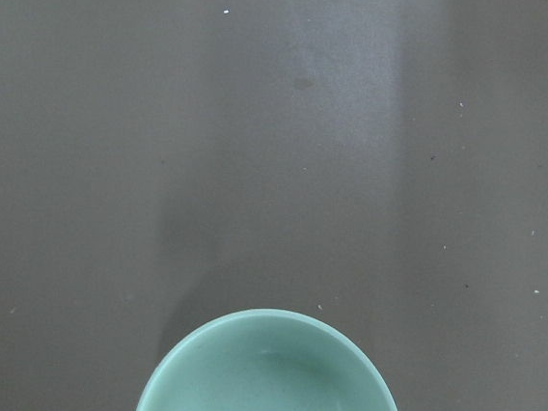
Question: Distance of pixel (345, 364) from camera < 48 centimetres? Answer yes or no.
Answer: yes

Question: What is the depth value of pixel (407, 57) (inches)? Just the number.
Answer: 12.4

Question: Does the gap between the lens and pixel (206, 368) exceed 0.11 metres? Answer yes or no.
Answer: yes

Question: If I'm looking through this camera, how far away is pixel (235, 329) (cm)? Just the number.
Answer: 24.2

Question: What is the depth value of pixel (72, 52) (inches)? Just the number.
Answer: 13.0

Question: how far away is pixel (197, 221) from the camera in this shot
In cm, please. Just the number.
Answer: 30.1

